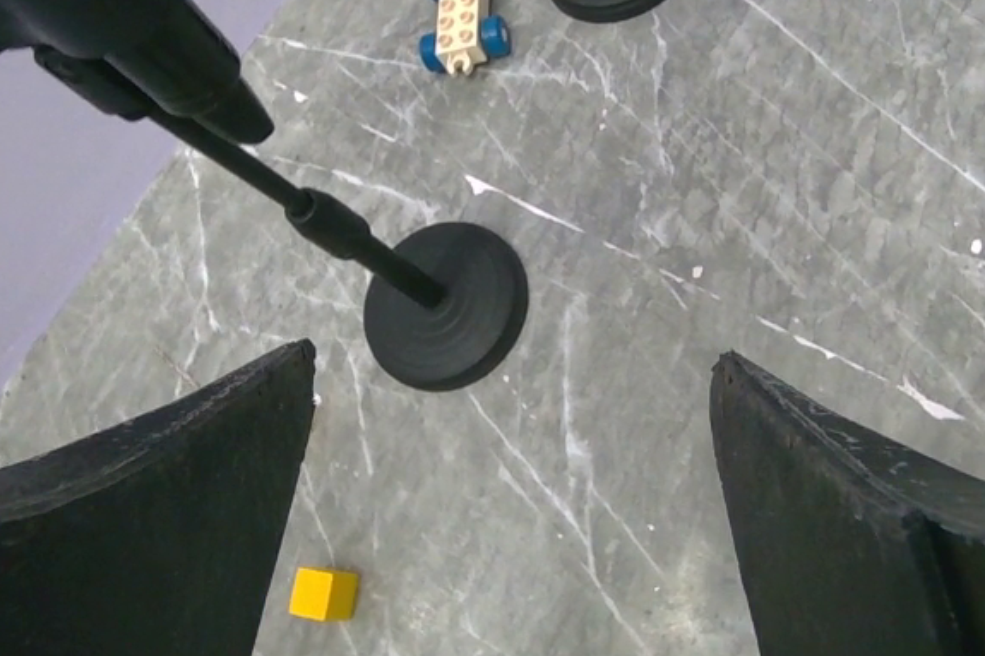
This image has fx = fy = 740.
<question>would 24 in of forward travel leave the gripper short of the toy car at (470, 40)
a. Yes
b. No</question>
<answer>b. No</answer>
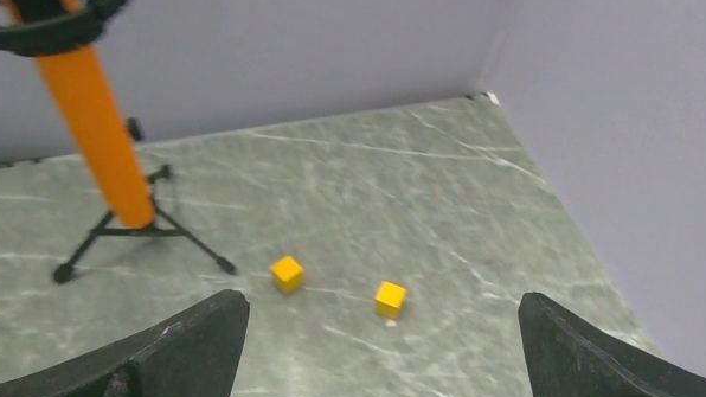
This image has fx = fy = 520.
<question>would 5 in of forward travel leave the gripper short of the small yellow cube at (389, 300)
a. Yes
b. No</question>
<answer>a. Yes</answer>
